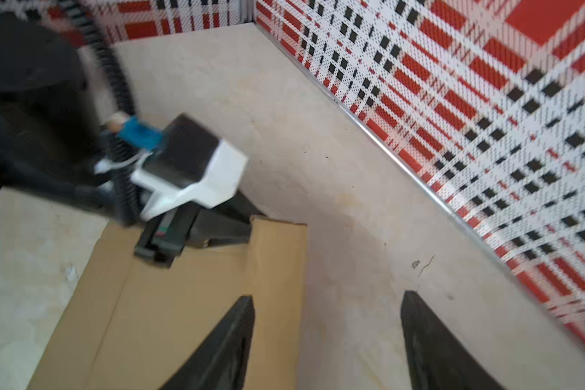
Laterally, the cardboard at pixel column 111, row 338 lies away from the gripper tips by 19.1 centimeters left.
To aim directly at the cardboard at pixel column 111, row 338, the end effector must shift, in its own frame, down.
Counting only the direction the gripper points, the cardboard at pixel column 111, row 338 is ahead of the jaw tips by 7.0 centimeters.
